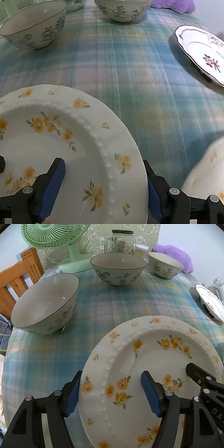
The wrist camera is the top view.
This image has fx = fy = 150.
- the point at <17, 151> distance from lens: 0.118 metres
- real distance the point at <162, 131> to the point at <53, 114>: 0.117 metres
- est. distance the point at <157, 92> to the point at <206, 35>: 0.212 metres
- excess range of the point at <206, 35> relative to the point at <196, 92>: 0.047 metres
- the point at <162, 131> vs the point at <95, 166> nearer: The point at <95, 166>
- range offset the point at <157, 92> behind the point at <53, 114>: 0.064 metres
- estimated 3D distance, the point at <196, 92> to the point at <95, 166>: 0.177 metres
